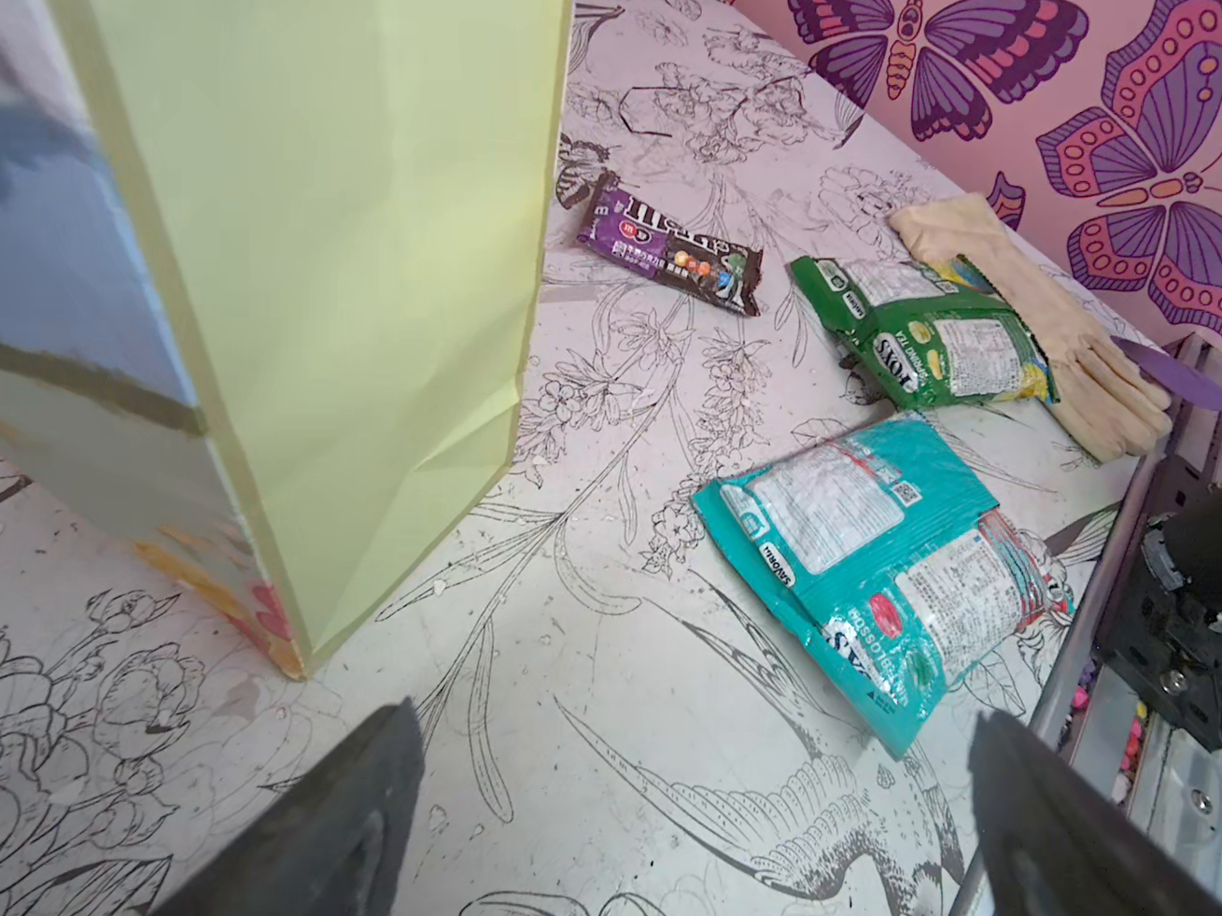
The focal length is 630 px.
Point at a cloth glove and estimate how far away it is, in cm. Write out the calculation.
Pixel: (1110, 410)
Endpoints: (922, 205), (1153, 450)
Apparent span = √((1153 - 922)² + (450 - 205)²) = 337 px
True span ≈ 25.0 cm
Depth = focal length · true span / apparent span = 630 · 25.0 / 337 = 46.7 cm
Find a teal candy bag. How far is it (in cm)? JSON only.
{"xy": [867, 534], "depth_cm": 29.4}
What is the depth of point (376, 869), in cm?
8.4
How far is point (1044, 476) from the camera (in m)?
0.411
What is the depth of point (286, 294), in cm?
11.5
